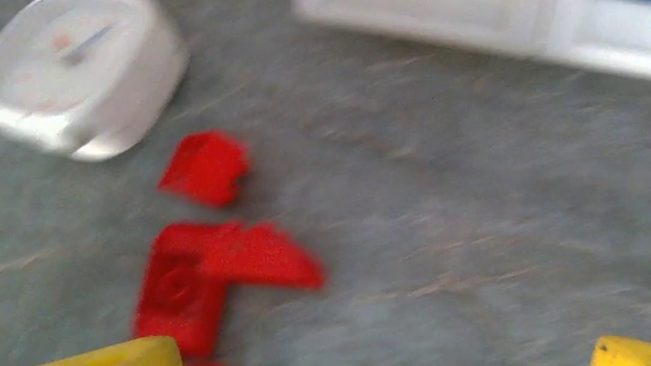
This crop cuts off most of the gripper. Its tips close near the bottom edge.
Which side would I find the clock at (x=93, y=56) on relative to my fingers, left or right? left
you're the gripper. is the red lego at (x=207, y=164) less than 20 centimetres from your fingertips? yes
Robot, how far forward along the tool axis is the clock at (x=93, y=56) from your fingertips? 18.7 centimetres
